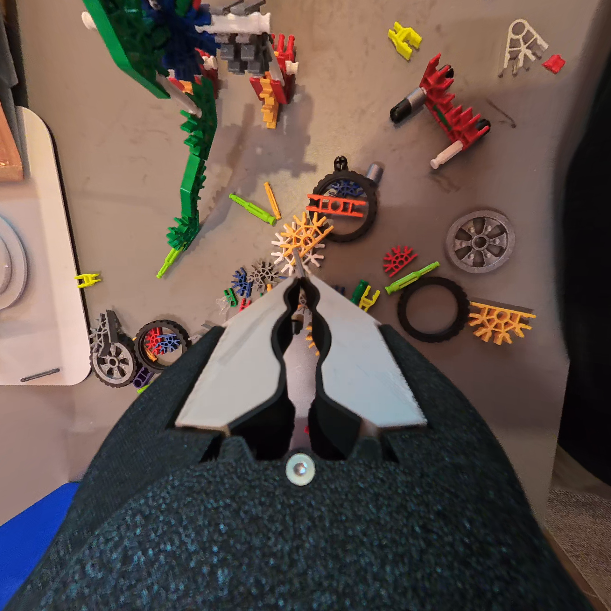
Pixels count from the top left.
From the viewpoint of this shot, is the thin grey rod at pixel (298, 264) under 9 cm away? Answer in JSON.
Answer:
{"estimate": false}
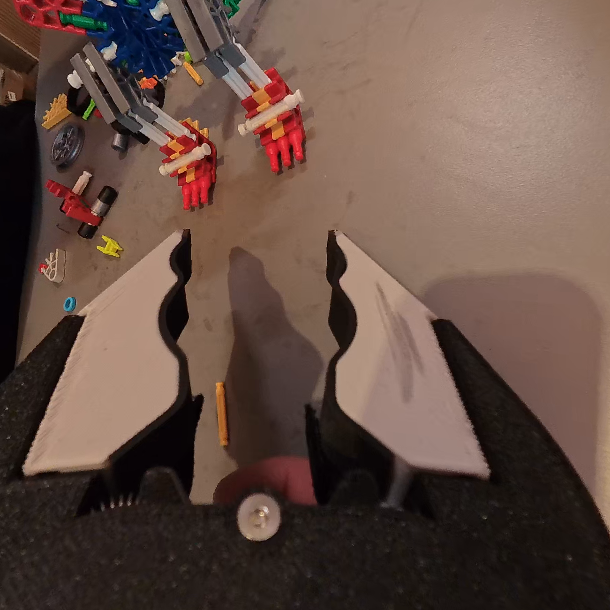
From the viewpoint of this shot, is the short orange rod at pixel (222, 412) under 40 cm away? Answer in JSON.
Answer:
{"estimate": true}
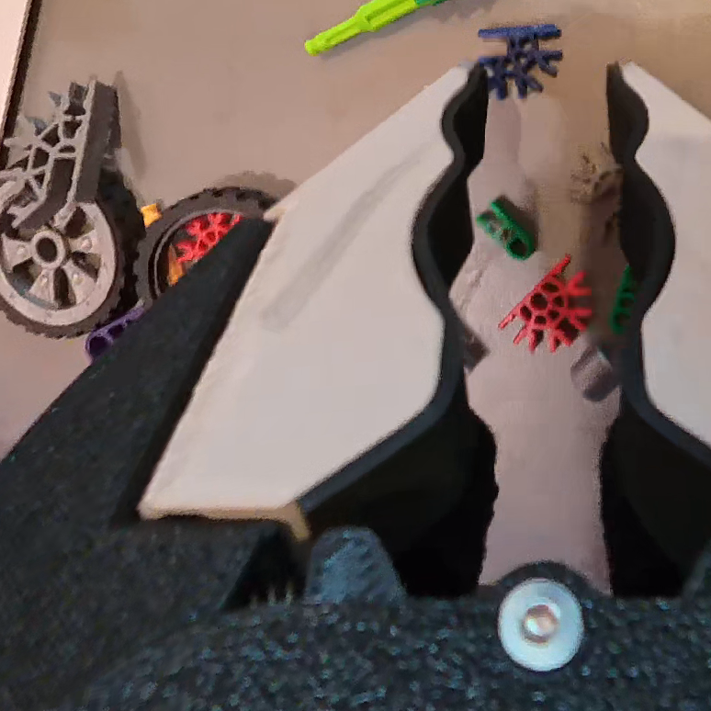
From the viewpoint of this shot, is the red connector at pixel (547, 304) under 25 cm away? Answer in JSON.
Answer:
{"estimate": true}
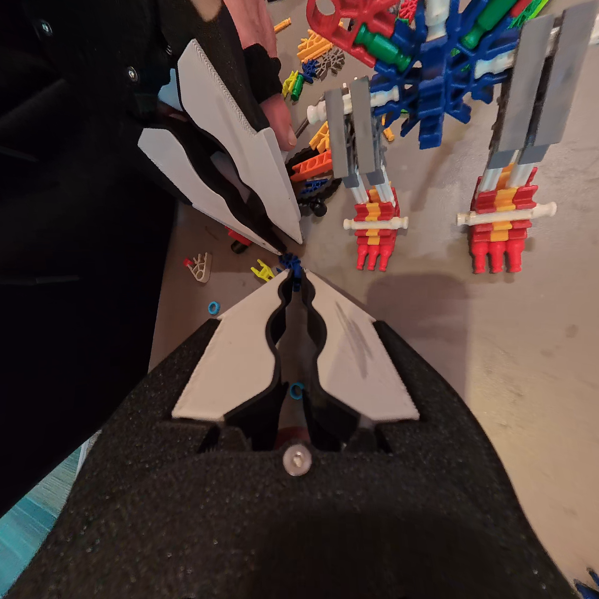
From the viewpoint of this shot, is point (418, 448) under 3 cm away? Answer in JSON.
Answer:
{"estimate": false}
